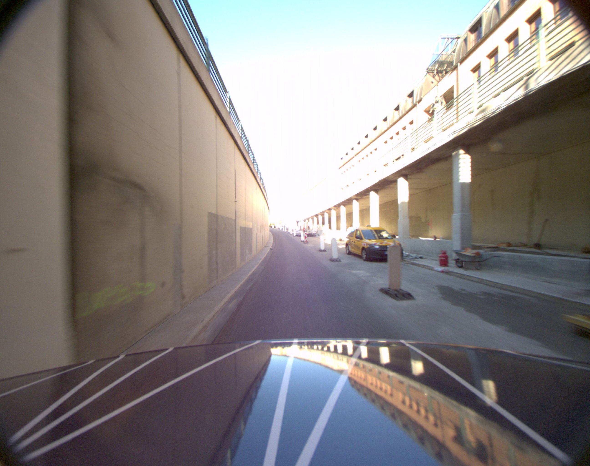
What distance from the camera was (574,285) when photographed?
489 cm

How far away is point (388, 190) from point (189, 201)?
16.0 m

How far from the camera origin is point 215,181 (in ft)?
19.7

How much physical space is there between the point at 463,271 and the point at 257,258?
9.70 m

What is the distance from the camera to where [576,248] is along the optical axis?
327 inches

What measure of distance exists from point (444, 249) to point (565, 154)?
6175mm

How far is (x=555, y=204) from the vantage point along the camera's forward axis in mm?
8905

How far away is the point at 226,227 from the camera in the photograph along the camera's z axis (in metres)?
6.94

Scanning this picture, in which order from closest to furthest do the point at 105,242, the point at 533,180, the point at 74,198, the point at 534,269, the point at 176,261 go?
1. the point at 74,198
2. the point at 105,242
3. the point at 176,261
4. the point at 534,269
5. the point at 533,180

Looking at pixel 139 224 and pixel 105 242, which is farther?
pixel 139 224

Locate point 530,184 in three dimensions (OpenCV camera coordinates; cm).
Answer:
(1113, -240, 985)

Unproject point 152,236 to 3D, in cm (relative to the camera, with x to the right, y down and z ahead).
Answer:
(-221, 2, 320)

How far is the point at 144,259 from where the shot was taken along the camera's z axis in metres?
3.02

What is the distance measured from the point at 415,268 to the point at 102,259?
9713mm

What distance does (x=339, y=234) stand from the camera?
2561 cm

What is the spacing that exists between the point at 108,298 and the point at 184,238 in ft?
6.03

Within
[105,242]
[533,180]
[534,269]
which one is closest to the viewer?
[105,242]

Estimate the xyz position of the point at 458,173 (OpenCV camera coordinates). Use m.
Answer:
(6.40, -2.44, 8.15)

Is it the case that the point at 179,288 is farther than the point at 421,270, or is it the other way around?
the point at 421,270

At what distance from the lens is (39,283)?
177 centimetres

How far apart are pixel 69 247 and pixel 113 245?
506 mm

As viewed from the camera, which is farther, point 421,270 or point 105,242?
point 421,270

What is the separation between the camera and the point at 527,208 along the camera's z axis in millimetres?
9975
